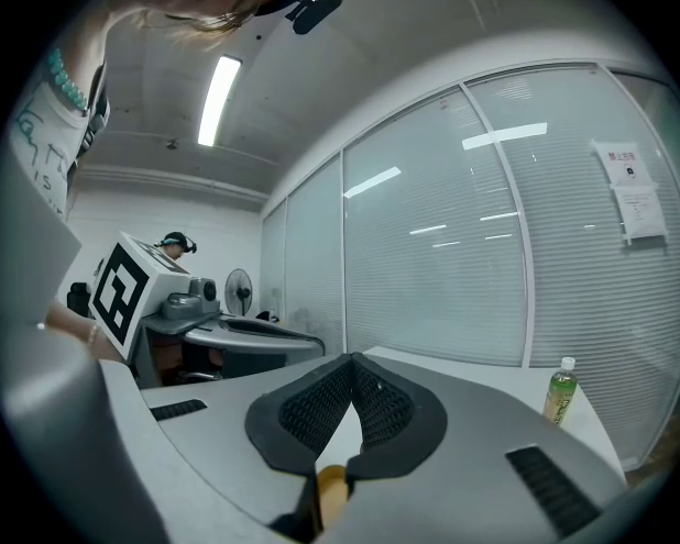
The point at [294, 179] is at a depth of 205 centimeters.
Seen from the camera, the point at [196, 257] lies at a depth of 237 centimeters.
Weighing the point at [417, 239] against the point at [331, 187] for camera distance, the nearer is the point at [417, 239].
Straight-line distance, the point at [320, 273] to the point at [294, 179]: 145 centimeters.
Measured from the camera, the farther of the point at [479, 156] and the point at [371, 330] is the point at [371, 330].
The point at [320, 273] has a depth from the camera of 149 centimeters.
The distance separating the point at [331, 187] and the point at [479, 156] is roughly 118 centimeters.
